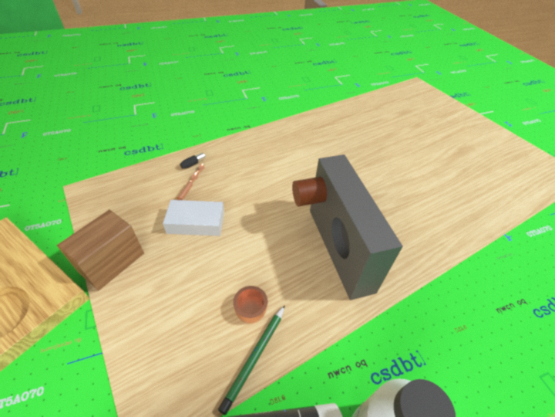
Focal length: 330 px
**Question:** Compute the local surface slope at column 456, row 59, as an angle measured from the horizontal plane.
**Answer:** 0 degrees

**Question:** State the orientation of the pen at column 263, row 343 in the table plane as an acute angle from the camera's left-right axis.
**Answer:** 60 degrees

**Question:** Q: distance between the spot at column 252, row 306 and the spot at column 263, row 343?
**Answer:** 40mm

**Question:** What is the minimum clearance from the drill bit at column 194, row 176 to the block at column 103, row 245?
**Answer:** 76mm

